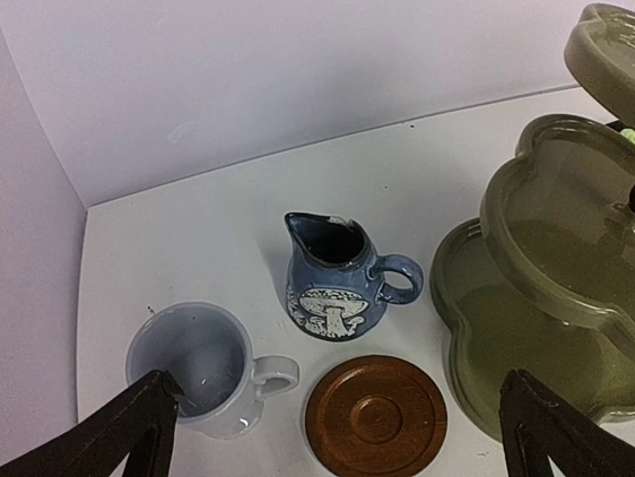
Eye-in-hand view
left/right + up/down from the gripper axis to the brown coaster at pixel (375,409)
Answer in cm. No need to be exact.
It's 3 cm right and 18 cm down.

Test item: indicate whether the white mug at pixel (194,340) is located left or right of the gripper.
Left, that's it.

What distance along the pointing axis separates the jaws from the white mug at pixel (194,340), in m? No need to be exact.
0.13 m more.

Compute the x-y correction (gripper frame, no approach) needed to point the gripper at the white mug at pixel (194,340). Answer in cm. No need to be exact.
Go 11 cm left and 12 cm down.

